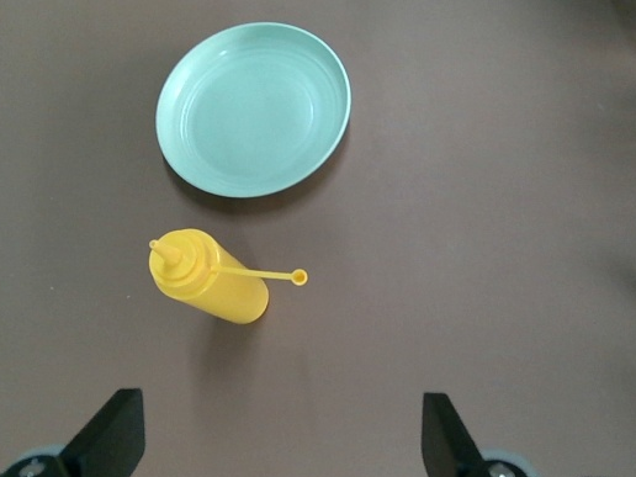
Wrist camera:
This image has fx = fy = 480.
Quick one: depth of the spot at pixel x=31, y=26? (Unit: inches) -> Close to 22.6 in.
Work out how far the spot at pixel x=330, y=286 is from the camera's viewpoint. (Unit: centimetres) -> Roughly 43.4 cm.
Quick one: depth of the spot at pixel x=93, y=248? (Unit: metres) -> It's about 0.477 m away.
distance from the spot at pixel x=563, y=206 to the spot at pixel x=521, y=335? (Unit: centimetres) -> It's about 12.5 cm.
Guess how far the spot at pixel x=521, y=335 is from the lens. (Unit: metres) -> Its depth is about 0.401 m.
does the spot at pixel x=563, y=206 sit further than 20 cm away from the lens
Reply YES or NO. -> YES.
